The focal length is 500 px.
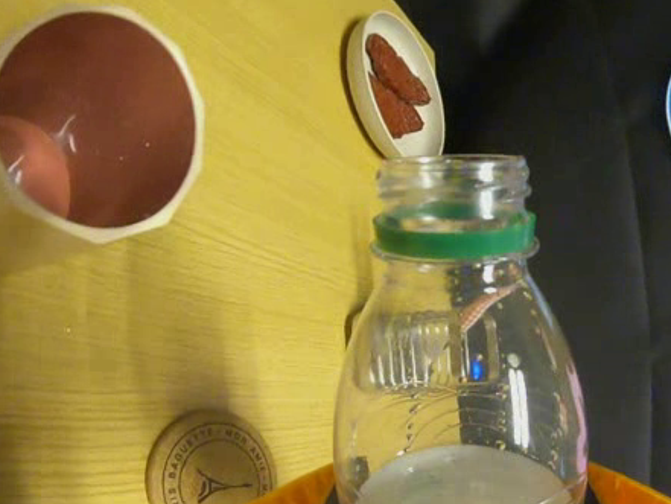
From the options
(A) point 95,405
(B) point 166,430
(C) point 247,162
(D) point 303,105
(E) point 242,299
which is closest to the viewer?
(A) point 95,405

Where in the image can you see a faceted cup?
(67,142)

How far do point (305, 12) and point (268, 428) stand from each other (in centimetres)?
51.5

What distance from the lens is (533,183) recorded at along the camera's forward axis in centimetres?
64.2

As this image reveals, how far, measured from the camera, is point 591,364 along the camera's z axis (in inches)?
21.63

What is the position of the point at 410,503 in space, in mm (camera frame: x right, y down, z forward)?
(13, 63, 96)

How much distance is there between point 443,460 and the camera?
93mm

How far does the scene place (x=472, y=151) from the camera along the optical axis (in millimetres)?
708

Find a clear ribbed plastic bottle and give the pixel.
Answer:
(460, 408)

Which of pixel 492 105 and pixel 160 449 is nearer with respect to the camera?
pixel 160 449

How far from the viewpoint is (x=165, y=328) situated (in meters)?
0.28

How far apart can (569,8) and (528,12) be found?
2.99 inches

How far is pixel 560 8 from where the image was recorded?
67.5cm

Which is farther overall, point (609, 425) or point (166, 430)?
point (609, 425)

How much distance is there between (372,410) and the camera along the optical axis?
10.2cm

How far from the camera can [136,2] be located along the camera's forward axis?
30.5 cm

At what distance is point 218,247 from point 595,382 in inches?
19.20

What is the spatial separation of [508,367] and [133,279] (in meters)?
0.23

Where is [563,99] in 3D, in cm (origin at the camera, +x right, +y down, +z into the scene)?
(32.0, -26.1, 64.1)
